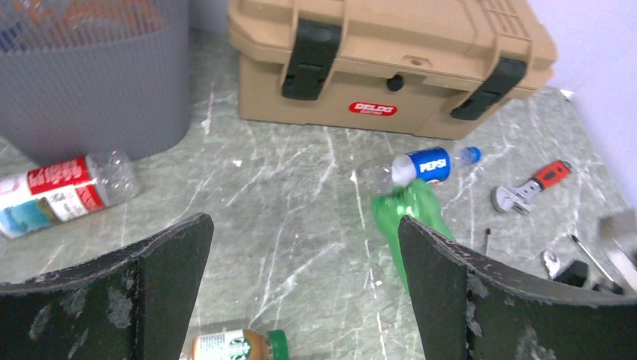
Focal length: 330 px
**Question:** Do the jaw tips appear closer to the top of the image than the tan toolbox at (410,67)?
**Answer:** no

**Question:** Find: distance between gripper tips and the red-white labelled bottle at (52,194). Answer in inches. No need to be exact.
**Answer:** 13 in

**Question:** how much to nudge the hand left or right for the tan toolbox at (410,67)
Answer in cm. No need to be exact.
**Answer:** right: 12 cm

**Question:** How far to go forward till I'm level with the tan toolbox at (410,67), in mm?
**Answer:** 274 mm

